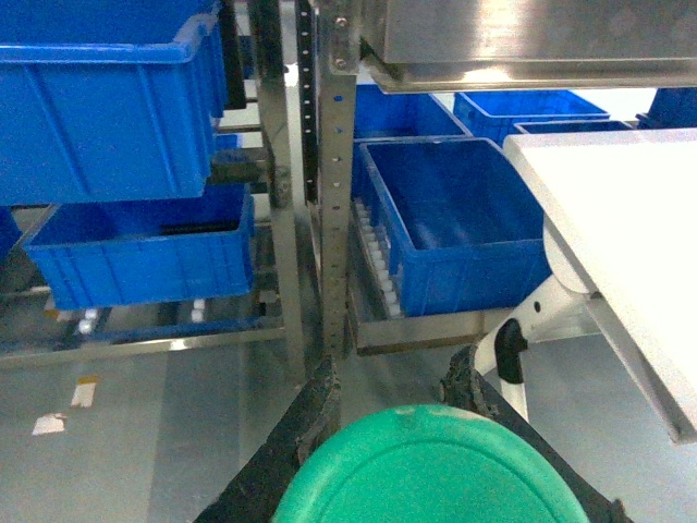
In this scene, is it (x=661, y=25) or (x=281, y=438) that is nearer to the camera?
(x=281, y=438)

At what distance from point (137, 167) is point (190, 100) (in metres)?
0.09

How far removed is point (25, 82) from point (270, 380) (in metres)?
0.81

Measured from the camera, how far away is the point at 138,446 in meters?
0.95

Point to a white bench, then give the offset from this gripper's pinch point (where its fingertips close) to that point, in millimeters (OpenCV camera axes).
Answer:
(621, 239), offset (255, -53, 329)

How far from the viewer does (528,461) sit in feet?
0.20

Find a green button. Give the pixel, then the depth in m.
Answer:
(430, 465), 0.066 m

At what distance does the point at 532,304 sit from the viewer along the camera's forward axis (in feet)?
2.06

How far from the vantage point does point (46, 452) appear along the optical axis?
930 millimetres

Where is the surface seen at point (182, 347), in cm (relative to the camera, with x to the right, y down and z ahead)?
(-35.0, 15.8, 89.6)

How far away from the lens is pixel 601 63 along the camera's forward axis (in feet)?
1.54

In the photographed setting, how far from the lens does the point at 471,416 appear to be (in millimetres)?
69

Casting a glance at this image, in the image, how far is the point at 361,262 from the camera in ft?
3.19

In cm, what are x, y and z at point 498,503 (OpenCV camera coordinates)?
(2.1, 3.3, 6.2)

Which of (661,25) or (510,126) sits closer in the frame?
(661,25)

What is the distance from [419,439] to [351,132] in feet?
2.05

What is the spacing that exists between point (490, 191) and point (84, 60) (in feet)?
2.85

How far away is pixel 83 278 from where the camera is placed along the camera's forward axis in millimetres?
857

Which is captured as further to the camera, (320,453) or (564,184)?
(564,184)
